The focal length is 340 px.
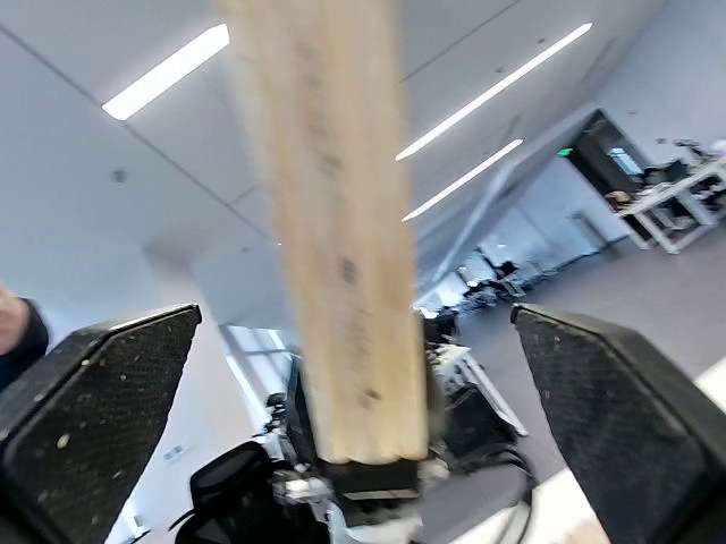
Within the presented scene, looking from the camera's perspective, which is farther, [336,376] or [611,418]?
[336,376]

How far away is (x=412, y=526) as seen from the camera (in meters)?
0.183

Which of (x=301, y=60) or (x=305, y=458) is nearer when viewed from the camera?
(x=301, y=60)

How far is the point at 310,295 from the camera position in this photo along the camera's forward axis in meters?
0.100

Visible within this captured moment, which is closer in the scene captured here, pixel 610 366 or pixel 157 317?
pixel 610 366

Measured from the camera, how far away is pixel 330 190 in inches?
3.53

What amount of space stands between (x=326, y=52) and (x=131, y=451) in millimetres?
95

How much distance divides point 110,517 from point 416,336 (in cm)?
8.4

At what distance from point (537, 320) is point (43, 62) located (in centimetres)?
207.6

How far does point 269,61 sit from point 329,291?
5.8 centimetres

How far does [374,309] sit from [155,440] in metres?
0.063

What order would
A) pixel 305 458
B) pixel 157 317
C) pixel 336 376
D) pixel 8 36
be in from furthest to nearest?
1. pixel 8 36
2. pixel 305 458
3. pixel 336 376
4. pixel 157 317

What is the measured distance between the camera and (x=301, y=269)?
0.097 metres

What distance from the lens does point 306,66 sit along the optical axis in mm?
79

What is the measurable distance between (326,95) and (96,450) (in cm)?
8.5

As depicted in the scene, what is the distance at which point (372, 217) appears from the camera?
9.4 centimetres

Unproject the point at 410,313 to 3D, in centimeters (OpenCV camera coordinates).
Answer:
(1.6, 0.6, 10.6)

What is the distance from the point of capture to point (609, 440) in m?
0.060

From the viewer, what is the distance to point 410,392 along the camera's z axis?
0.118m

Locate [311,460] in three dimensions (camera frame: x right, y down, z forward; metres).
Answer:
(-0.024, 0.085, 0.177)

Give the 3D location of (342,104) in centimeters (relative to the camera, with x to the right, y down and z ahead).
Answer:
(-0.4, -4.5, 8.2)

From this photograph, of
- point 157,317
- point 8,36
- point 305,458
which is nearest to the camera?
point 157,317

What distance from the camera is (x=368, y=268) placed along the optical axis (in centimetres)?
9.9
